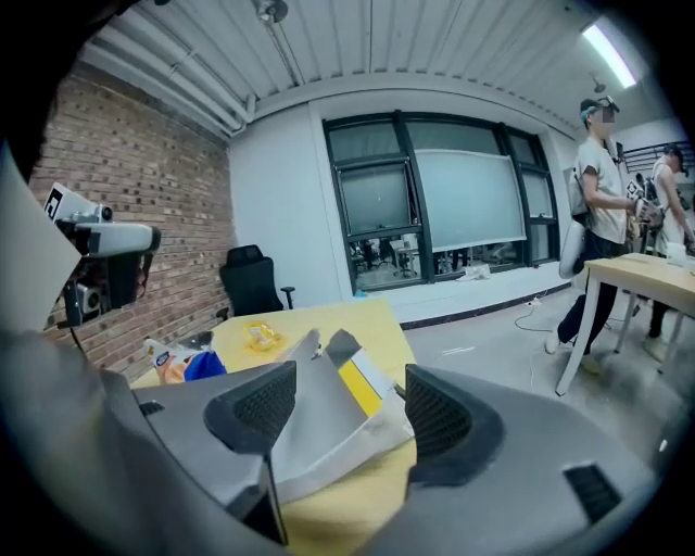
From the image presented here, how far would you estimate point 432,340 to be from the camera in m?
1.373

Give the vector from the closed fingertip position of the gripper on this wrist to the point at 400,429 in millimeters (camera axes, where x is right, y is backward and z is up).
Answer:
(57, -13, -85)

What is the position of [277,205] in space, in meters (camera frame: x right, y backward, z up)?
(-0.709, -1.504, 0.787)

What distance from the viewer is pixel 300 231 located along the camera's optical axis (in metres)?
1.547

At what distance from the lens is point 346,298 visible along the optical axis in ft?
5.427

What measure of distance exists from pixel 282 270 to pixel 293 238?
35.6 cm

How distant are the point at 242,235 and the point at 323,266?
0.978 m

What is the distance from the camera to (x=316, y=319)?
434mm

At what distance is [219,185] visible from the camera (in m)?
1.312

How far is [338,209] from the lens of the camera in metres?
1.601

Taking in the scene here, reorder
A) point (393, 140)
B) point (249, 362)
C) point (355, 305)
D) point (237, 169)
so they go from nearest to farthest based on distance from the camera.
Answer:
point (249, 362)
point (355, 305)
point (237, 169)
point (393, 140)

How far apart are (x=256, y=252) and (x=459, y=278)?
2267mm

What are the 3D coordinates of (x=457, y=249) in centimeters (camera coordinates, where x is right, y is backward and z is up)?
(136.8, -178.4, 41.9)

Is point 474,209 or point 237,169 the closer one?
point 237,169

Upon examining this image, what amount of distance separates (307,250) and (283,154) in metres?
1.068

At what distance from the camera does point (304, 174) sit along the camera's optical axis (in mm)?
1426

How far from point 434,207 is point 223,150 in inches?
101.00

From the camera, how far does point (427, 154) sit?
5.138 feet

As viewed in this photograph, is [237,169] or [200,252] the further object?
[237,169]

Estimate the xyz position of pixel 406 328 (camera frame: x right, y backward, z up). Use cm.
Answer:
(63.0, -164.7, -48.3)

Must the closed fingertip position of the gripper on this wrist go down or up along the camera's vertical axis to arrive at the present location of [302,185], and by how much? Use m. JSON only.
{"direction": "up", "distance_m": 1.022}

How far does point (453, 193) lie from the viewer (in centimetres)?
164.2

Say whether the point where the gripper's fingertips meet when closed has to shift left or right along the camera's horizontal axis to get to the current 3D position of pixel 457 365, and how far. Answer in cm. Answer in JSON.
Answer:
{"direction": "right", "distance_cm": 81.7}

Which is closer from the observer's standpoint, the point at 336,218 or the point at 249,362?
the point at 249,362

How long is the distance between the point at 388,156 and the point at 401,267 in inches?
51.46

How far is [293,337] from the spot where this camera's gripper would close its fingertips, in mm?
280

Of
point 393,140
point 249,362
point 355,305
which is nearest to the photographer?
point 249,362
